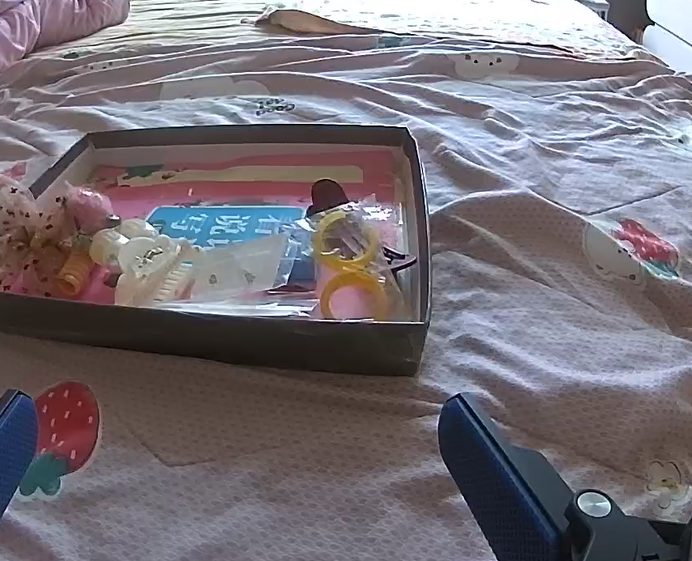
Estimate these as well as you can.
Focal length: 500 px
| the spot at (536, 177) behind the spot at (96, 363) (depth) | 5.5 inches. |
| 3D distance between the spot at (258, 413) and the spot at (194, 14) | 46.5 inches. |
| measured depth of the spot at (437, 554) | 7.1 inches. |
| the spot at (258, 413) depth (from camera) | 9.2 inches. |
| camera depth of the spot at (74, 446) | 8.2 inches. |
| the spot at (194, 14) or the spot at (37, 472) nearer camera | The spot at (37, 472). |
